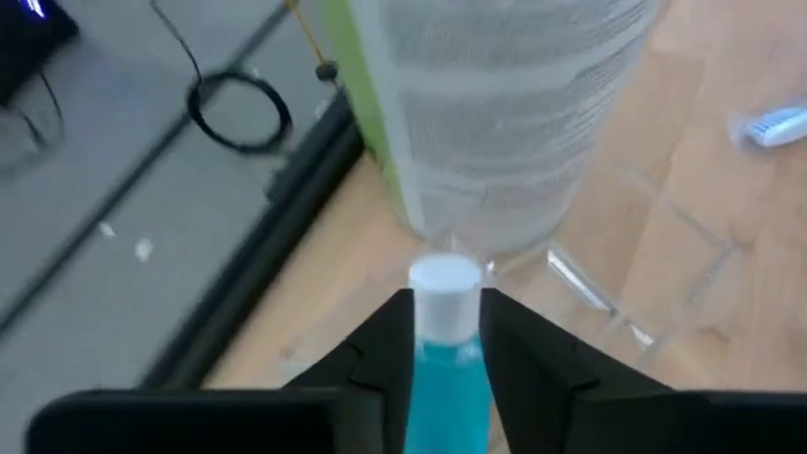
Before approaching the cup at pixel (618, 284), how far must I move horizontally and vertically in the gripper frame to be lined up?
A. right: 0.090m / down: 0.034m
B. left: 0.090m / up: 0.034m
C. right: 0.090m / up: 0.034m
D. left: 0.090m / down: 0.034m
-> A.
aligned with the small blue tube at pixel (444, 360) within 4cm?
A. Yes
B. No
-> A.
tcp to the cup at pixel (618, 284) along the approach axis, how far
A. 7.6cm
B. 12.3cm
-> A.
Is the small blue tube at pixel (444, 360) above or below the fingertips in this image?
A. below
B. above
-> A.
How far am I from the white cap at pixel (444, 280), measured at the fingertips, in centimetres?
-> 0.8cm.
